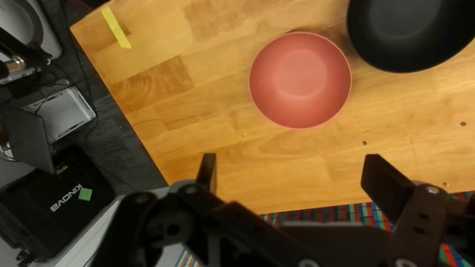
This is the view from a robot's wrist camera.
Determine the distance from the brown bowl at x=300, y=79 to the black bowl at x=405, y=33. 18.0 cm
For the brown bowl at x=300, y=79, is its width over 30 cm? no
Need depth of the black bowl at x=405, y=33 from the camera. 43.4 cm
